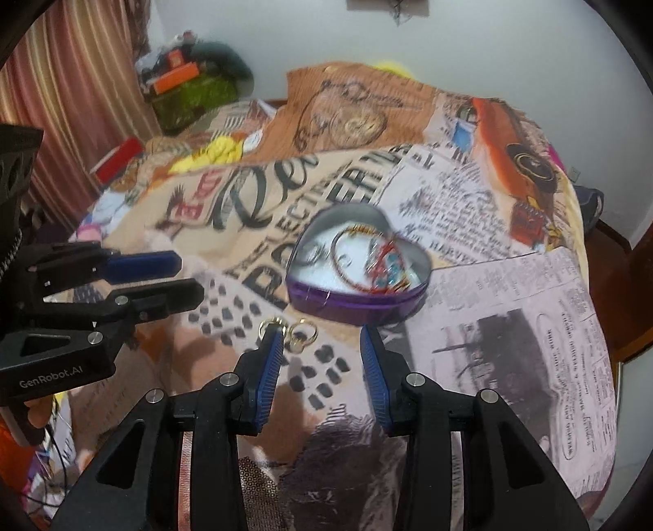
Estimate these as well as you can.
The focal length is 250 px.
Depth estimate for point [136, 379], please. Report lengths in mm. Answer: about 140 millimeters
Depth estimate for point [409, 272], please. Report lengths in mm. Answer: about 168 millimeters
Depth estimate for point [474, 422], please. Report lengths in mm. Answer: about 58 millimeters
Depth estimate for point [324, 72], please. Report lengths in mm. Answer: about 494 millimeters
